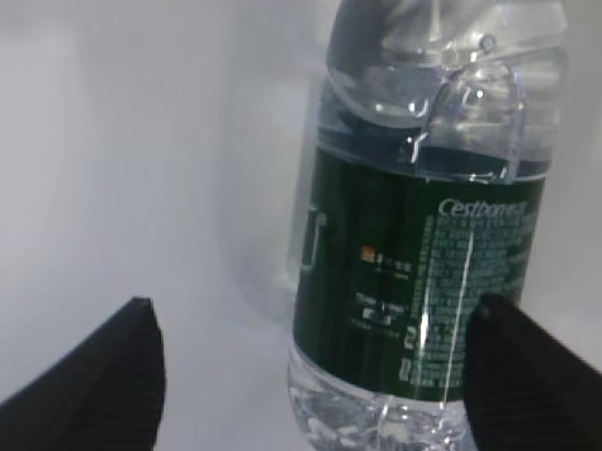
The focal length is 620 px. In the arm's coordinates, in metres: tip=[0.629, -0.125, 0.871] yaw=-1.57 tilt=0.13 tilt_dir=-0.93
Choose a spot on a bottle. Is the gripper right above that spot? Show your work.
Bottle: pixel (437, 86)
Where the gripper would land: (293, 232)
Gap right in the picture: about 0.030 m
Gap up in the picture: about 0.039 m
Picture right, in the arm's axes = (cos(yaw), sin(yaw)) = (cos(-1.57), sin(-1.57)) = (0.001, -1.000)
Picture up, in the arm's axes = (-sin(yaw), cos(yaw)) = (1.000, 0.001)
Move = gap right * picture right + gap up * picture up = 0.030 * (0.001, -1.000) + 0.039 * (1.000, 0.001) = (0.039, -0.030) m
New position = tip + move = (0.629, -0.125) + (0.039, -0.030) = (0.668, -0.155) m
Length of the move = sqrt(0.039^2 + (-0.030)^2) = 0.049 m
Lined up (within 0.02 m)? 0.049 >= 0.02, so no
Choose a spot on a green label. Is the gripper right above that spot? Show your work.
Green label: pixel (404, 251)
Where the gripper would land: (293, 232)
Gap right in the picture: about 0.022 m
Gap up in the picture: about 0.005 m, after correcting for the viewing angle (in raw pixels, the point is below the landing spot)
Picture right, in the arm's axes = (cos(yaw), sin(yaw)) = (cos(-1.57), sin(-1.57)) = (0.001, -1.000)
Picture up, in the arm's axes = (-sin(yaw), cos(yaw)) = (1.000, 0.001)
Move = gap right * picture right + gap up * picture up = 0.022 * (0.001, -1.000) + 0.005 * (1.000, 0.001) = (0.005, -0.022) m
New position = tip + move = (0.629, -0.125) + (0.005, -0.022) = (0.634, -0.147) m
Length of the move = sqrt(0.005^2 + (-0.022)^2) = 0.023 m
Lined up (within 0.02 m)? 0.023 >= 0.02, so no
